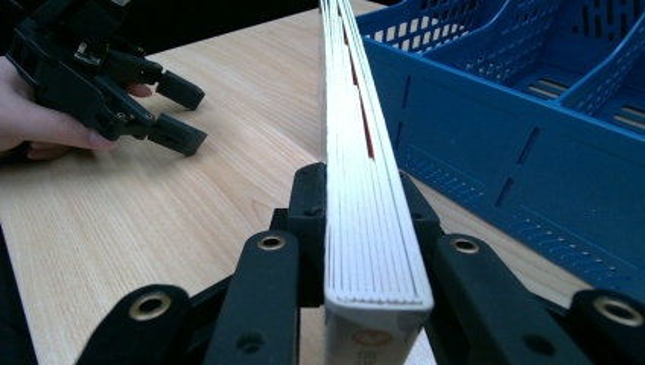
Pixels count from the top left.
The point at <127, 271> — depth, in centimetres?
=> 19.9 centimetres
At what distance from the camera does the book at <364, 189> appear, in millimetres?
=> 82 millimetres
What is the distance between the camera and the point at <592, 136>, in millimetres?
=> 154 millimetres
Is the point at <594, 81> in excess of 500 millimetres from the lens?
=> No
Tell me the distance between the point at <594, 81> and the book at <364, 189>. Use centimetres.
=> 21.8 centimetres
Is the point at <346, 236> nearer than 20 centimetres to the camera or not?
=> Yes
